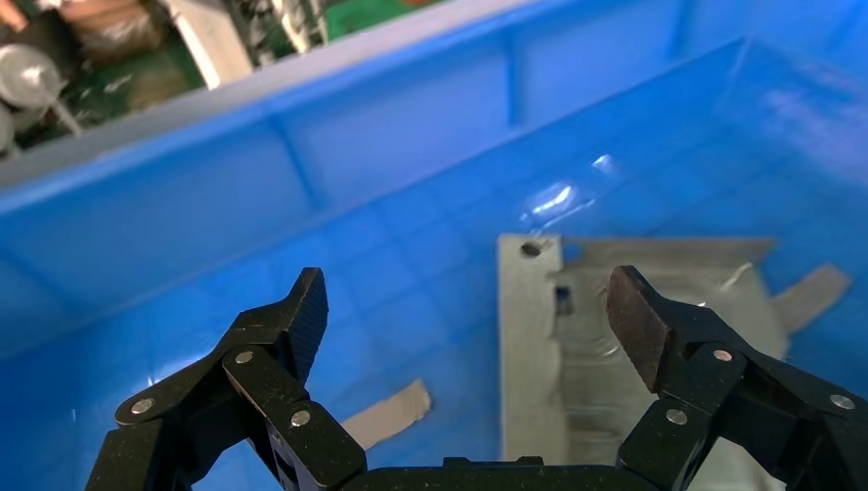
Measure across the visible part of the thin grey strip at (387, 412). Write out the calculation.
Real span ≈ 1.8 cm
Opposite edges: (380, 400), (399, 433)
Apparent span = √((399 - 380)² + (433 - 400)²) = 38 px
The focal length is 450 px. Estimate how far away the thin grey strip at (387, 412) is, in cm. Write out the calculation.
Depth = focal length · real span / apparent span = 450 · 1.8 / 38 = 21.3 cm
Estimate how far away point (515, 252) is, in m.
0.248
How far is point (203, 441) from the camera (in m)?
0.102
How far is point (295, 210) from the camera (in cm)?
28.1
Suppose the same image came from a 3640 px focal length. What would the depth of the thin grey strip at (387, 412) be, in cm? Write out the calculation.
Depth = focal length · real span / apparent span = 3640 · 1.8 / 38 = 172.4 cm
